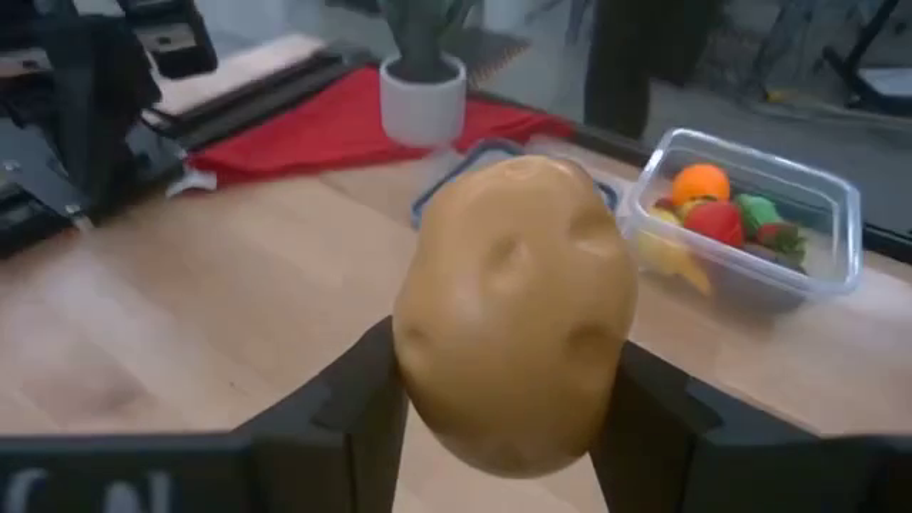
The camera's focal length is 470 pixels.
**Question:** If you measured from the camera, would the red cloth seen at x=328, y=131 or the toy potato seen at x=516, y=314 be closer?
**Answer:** toy potato

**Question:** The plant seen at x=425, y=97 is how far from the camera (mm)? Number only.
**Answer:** 500

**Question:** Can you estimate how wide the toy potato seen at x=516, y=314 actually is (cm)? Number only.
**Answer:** 4.2

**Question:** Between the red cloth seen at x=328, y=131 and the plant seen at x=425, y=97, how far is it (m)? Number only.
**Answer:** 0.129

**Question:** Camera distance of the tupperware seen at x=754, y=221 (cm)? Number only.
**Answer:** 42.4

